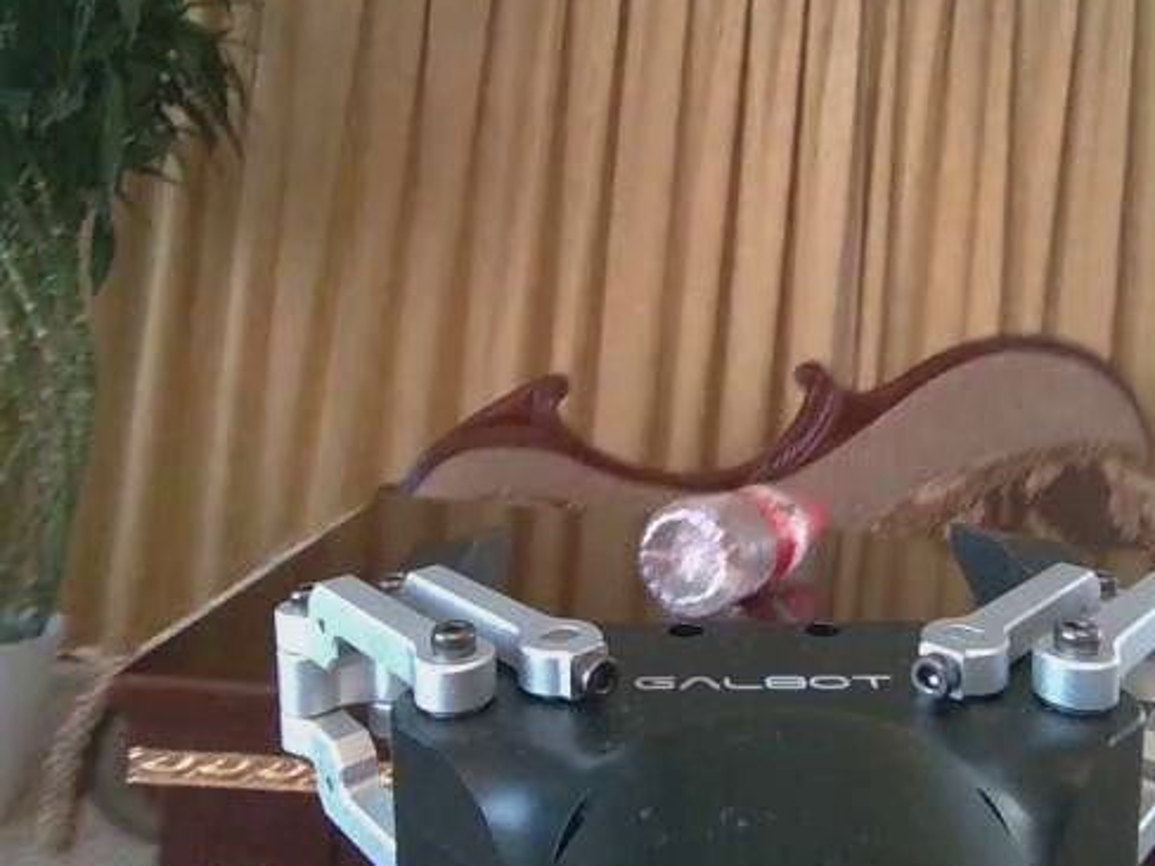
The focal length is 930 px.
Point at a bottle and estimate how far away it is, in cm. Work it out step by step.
Location: (727, 545)
Endpoints: (723, 493), (740, 605)
Size in the image = √((740 − 723)² + (605 − 493)²) = 113 px
Real size ≈ 6.2 cm
Distance from the camera = focal length × real size / size in the image = 930 × 6.2 / 113 = 51.0 cm
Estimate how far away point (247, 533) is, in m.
2.385
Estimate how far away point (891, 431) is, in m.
2.024
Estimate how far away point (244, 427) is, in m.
2.381
